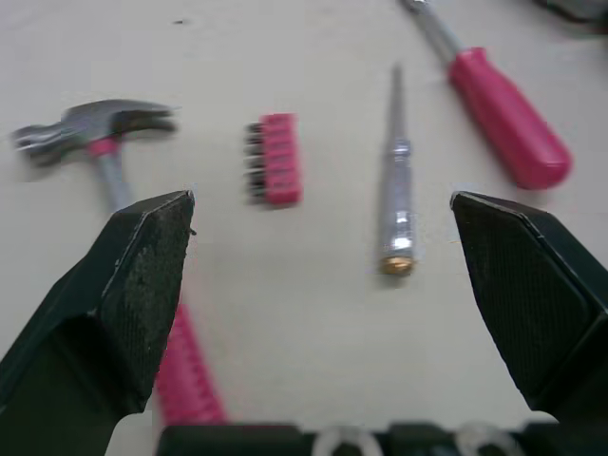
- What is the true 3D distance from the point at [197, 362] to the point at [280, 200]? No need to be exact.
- Somewhere around 8 cm.
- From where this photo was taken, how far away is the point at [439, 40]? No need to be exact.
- Around 25 cm.
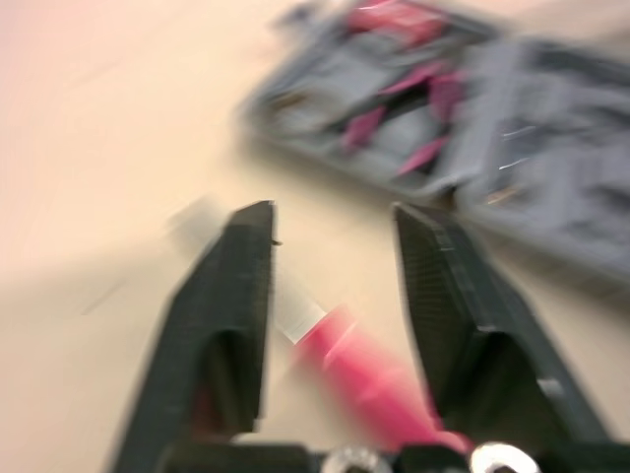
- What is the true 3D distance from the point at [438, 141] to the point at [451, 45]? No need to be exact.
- Somewhere around 11 cm.
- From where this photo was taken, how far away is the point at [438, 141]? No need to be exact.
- Around 23 cm.
